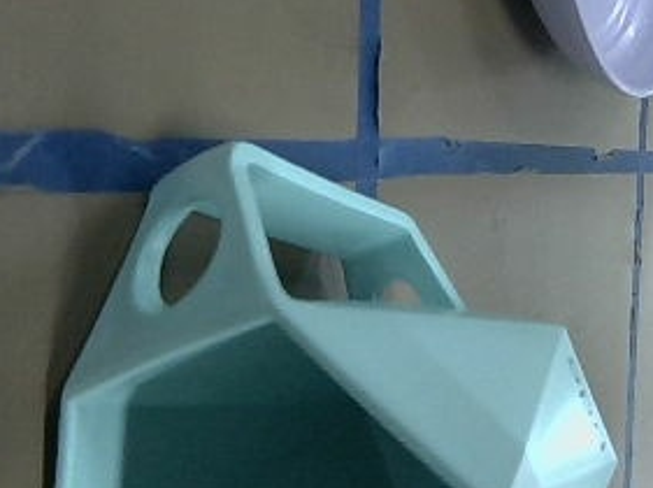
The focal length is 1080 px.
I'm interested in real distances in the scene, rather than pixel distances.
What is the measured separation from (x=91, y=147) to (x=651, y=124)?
35.4 cm

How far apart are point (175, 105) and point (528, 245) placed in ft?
0.612

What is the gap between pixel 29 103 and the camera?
0.173 metres

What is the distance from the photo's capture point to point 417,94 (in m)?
0.285

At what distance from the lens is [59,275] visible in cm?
18.1

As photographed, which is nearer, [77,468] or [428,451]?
[428,451]

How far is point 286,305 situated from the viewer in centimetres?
16.3

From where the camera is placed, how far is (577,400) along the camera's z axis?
0.734ft

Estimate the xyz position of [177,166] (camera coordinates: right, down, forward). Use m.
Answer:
(-0.028, -0.015, 0.205)

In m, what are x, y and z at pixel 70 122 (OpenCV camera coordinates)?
(-0.042, -0.020, 0.181)

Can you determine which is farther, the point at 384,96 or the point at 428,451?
the point at 384,96

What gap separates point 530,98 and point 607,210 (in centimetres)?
10.0

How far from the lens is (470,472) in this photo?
0.490ft

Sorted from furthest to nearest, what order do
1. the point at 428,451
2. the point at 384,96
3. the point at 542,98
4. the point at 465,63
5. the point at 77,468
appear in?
1. the point at 542,98
2. the point at 465,63
3. the point at 384,96
4. the point at 77,468
5. the point at 428,451

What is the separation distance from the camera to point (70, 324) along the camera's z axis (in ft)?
0.605

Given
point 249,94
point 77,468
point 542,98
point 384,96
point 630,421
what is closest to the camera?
point 77,468

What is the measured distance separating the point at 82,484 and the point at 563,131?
0.248 metres

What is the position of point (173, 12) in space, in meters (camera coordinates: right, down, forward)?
(-0.028, -0.043, 0.201)

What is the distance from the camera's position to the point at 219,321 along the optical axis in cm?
16.7

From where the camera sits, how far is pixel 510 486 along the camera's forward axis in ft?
0.503

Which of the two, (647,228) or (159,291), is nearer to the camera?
(159,291)

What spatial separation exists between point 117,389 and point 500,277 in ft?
0.609

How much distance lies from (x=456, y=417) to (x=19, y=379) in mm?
70
